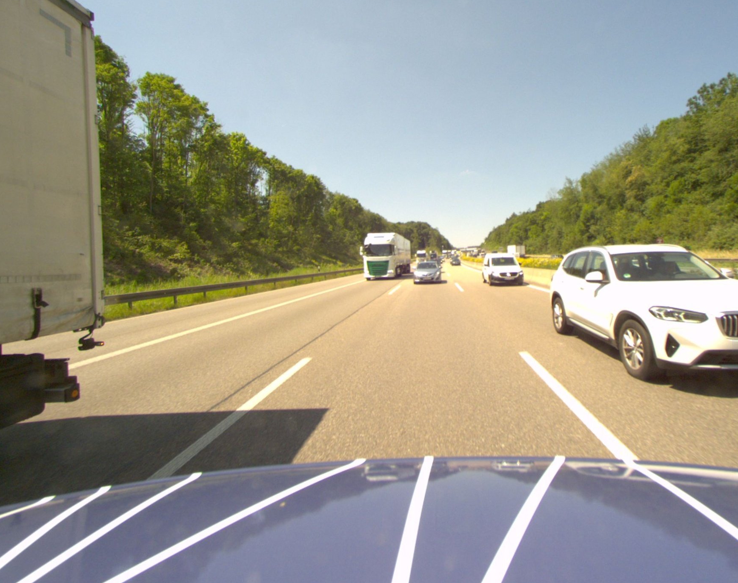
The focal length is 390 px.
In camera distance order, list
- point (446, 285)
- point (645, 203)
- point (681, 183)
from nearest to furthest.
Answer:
point (446, 285) < point (681, 183) < point (645, 203)

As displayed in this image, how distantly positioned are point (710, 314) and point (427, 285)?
19.2 meters

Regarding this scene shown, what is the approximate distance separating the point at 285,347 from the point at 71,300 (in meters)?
4.70

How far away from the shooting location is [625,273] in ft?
22.3

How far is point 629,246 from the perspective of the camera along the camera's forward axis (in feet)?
188

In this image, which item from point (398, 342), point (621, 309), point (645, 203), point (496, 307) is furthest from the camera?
point (645, 203)

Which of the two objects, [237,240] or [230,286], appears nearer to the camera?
[230,286]

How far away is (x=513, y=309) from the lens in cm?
1185

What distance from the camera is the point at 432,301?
14.9m

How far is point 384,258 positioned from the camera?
3133cm

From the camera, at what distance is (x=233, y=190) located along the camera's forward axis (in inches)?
3293

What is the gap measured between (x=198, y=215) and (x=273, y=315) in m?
49.7

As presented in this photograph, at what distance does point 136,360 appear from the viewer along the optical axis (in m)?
8.01

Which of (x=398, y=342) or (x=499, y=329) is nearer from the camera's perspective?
(x=398, y=342)

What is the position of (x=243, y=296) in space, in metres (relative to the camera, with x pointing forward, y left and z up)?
(21.91, 6.38, -0.20)

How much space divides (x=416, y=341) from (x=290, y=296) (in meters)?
13.4

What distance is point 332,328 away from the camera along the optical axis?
33.5 feet

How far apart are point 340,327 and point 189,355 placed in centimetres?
338

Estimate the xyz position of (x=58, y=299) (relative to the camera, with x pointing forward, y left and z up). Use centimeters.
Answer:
(375, 256, -5)

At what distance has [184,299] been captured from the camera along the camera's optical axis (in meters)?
18.7

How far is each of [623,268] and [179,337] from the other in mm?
10048

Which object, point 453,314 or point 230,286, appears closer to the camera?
point 453,314

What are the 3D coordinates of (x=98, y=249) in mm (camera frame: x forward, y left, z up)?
(4149, 2525, 423)
